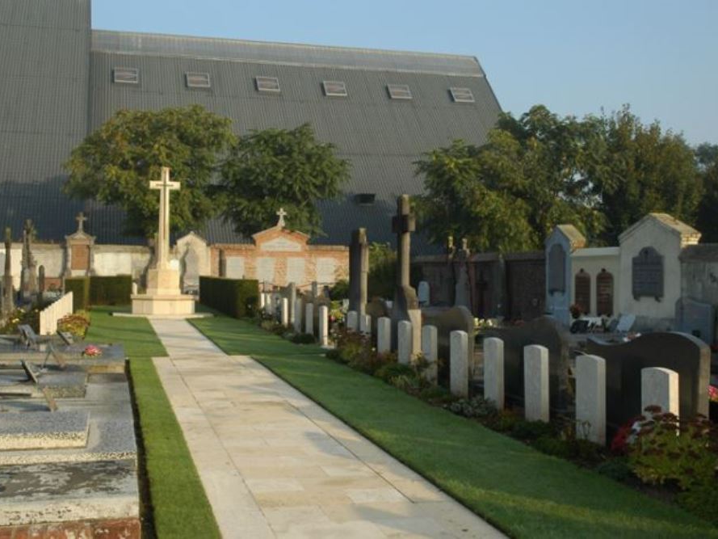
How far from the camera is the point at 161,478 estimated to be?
820cm

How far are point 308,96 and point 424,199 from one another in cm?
2006

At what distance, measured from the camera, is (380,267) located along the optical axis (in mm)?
38843

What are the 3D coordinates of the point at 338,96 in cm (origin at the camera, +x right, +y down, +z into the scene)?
(-128, -1054, 6128)

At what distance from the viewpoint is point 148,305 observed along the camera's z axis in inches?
1250

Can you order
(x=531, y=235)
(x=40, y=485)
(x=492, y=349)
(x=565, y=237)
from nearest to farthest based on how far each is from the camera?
(x=40, y=485) < (x=492, y=349) < (x=565, y=237) < (x=531, y=235)

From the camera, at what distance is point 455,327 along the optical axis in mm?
14070

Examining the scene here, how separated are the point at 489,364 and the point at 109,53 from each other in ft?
173

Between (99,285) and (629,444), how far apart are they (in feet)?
109

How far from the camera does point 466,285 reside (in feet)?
101

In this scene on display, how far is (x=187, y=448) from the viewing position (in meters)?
9.63

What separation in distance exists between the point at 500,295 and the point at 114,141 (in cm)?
2252

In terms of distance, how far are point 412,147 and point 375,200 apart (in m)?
5.96

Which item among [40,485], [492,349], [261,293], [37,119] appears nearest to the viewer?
[40,485]

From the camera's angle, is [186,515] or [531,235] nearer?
[186,515]

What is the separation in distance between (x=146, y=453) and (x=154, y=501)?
1.81m

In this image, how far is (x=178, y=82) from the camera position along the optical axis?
5916 centimetres

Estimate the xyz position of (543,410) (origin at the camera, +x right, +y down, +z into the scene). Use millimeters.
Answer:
(1942, 1490, 10593)

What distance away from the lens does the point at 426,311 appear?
26.4 meters

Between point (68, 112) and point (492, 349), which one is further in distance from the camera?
point (68, 112)

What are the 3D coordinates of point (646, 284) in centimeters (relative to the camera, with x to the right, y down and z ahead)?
(603, 30, 2106)

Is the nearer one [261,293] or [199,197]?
[261,293]

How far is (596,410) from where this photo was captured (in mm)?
9507
